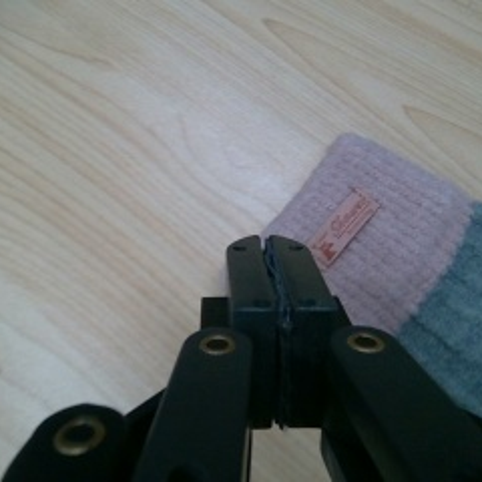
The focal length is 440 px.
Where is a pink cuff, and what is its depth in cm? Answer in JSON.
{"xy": [392, 250], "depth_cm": 16.1}
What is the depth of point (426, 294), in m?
0.151
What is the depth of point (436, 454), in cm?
4.7
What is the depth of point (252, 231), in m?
0.168
